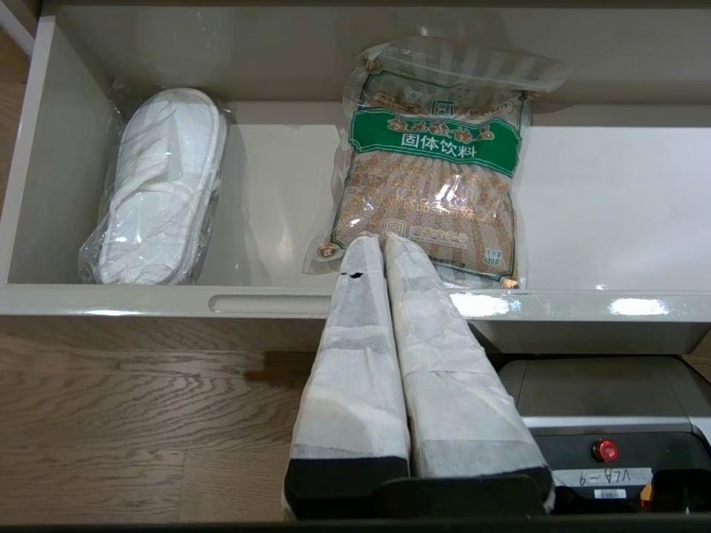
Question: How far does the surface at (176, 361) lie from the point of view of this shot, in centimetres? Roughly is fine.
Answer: 88 cm

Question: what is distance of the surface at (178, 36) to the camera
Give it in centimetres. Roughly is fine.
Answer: 48 cm

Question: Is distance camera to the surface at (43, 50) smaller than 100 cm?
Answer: yes

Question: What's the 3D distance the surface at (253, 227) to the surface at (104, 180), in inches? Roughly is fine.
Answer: 7 in

